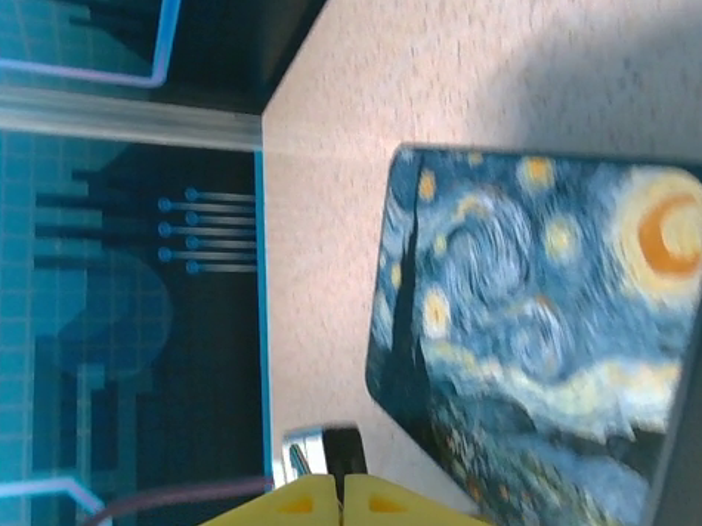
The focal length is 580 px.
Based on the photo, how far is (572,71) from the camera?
28.0 cm

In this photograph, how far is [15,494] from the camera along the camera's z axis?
0.694 meters

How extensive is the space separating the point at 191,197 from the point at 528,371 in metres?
0.742

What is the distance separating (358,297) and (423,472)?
0.545 feet

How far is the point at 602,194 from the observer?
0.165m

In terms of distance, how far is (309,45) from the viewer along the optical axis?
651 millimetres

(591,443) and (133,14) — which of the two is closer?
(591,443)

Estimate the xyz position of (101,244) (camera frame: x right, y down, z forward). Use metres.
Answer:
(-0.348, -0.025, 0.796)

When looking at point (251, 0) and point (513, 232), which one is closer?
point (513, 232)

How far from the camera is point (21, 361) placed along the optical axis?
28.65 inches

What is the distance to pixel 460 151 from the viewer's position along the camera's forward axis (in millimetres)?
231

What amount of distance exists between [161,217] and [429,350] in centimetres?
67.1

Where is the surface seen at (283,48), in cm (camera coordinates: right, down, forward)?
(-8.3, -26.1, 71.2)

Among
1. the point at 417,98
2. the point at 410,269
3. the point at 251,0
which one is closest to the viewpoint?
the point at 410,269

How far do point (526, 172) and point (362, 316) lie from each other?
314mm

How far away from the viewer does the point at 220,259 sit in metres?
0.858

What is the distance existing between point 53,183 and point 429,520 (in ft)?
2.754

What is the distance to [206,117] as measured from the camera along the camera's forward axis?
855mm

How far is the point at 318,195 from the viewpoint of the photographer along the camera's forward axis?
609 mm

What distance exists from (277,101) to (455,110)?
446 mm

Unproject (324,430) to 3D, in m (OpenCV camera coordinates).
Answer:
(-0.012, 0.078, 0.266)

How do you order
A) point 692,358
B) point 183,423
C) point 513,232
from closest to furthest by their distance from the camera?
point 692,358, point 513,232, point 183,423
